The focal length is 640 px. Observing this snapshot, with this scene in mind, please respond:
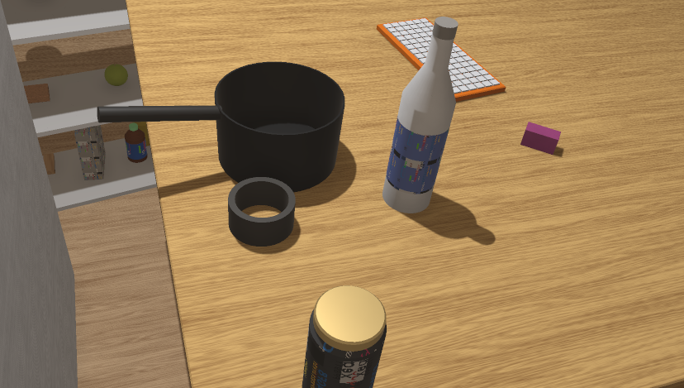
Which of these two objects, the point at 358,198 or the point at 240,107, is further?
the point at 240,107

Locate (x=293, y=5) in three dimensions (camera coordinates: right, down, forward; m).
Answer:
(-0.111, -0.433, 1.459)

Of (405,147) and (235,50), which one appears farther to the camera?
(235,50)

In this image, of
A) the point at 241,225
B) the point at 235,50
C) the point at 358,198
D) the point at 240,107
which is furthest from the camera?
the point at 235,50

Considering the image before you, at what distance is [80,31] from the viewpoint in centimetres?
177.4

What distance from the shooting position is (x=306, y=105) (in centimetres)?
109.2

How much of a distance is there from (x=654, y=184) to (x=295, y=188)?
2.048ft

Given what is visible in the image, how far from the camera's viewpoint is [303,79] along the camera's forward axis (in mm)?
1062

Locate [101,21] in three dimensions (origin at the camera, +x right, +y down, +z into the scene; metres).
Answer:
(-0.690, -0.495, 1.822)

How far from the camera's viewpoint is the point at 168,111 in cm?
89.8

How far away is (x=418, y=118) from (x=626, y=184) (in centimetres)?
45.5

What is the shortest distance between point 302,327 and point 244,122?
1.408ft

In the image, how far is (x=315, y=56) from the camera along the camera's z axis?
1.30 metres

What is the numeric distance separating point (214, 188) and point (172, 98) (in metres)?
0.25

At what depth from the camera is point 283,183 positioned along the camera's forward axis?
92.9 cm

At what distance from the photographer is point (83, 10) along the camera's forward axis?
6.091 feet

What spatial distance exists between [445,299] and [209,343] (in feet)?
1.04

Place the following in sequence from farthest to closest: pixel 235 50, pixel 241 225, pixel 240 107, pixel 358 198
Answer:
pixel 235 50 → pixel 240 107 → pixel 358 198 → pixel 241 225

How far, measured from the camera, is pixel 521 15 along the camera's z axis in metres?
1.55

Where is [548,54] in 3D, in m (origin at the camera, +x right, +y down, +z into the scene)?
(0.461, -0.311, 1.413)

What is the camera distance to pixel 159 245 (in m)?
2.06

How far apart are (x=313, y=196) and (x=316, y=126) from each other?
168 millimetres
